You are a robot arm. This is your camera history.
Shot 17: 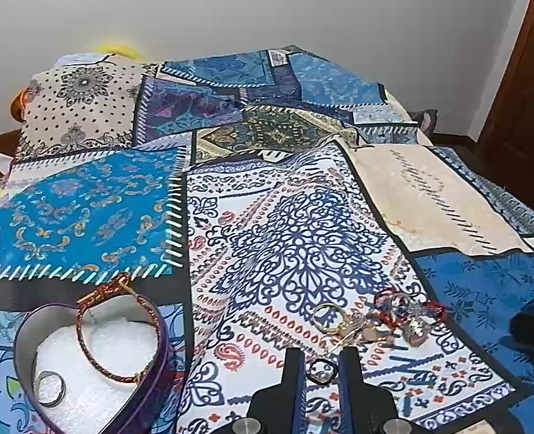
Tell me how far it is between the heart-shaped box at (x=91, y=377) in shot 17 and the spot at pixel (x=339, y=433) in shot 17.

13.5 cm

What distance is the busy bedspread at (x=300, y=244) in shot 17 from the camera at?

23.6 cm

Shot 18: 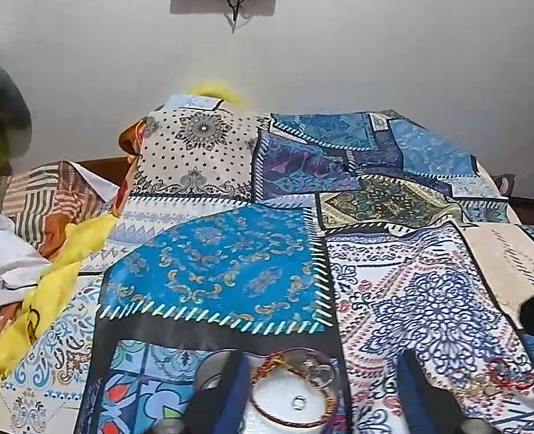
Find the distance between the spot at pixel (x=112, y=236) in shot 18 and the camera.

52.9 cm

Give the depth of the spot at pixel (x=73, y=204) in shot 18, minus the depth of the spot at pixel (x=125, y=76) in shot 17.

26.4 cm

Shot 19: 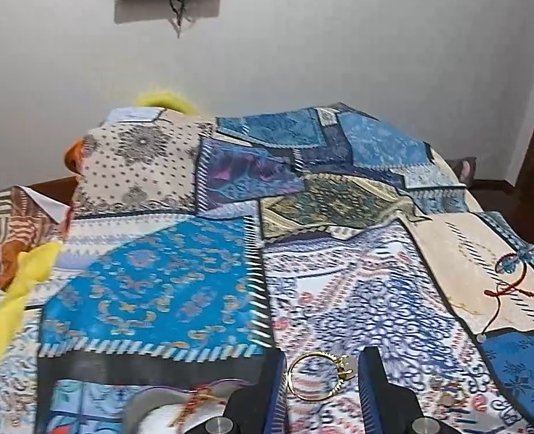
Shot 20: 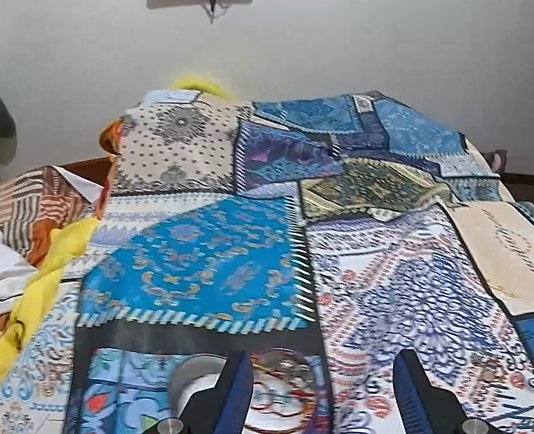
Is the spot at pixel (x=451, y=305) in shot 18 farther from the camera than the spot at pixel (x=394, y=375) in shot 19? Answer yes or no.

yes

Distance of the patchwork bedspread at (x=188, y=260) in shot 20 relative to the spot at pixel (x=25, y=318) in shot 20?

23.7 cm

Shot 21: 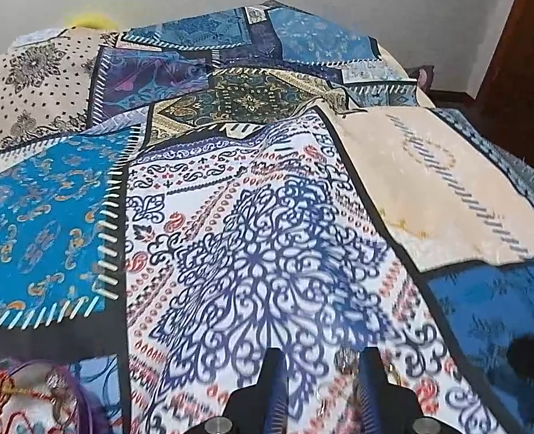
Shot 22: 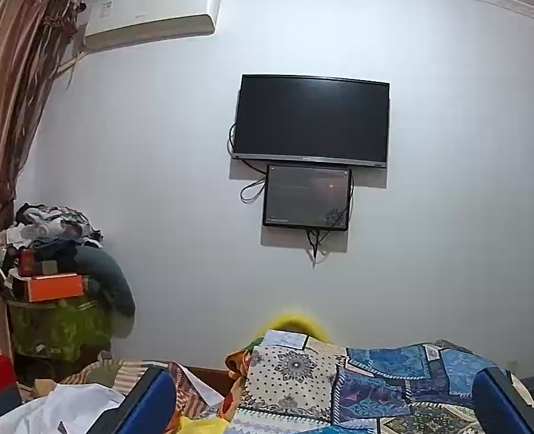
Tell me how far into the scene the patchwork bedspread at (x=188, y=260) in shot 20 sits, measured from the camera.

35.3 cm

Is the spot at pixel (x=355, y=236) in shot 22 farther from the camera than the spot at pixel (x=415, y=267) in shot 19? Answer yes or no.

yes

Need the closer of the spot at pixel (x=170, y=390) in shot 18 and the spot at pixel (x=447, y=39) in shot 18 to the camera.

the spot at pixel (x=170, y=390) in shot 18

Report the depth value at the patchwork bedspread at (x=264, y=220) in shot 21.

18.8 cm

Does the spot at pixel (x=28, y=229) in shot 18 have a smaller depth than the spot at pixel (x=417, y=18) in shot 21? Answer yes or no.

yes

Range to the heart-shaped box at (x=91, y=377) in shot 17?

16.7 cm

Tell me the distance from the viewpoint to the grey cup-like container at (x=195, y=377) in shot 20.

22.6 cm

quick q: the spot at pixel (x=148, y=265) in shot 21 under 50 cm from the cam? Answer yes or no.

yes

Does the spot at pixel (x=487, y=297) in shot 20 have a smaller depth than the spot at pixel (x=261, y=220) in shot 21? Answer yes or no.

no

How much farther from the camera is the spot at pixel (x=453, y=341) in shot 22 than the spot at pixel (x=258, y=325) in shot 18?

128.0 cm

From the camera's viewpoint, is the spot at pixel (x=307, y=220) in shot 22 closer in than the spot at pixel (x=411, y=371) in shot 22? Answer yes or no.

no

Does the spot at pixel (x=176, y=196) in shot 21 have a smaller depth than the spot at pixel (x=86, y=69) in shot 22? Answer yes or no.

yes

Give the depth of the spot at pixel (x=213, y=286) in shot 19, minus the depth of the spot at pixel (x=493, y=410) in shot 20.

17.3 cm

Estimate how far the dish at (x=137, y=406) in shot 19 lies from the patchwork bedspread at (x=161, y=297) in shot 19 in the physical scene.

13.5 cm

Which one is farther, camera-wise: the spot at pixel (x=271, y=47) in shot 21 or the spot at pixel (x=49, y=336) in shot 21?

the spot at pixel (x=271, y=47) in shot 21

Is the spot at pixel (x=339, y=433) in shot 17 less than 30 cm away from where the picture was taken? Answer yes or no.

yes

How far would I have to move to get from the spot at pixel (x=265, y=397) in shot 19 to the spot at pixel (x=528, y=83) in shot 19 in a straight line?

238.4 cm

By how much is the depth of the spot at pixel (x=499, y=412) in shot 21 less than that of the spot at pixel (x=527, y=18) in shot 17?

134.4 cm

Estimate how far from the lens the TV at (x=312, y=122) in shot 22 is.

165.7 cm

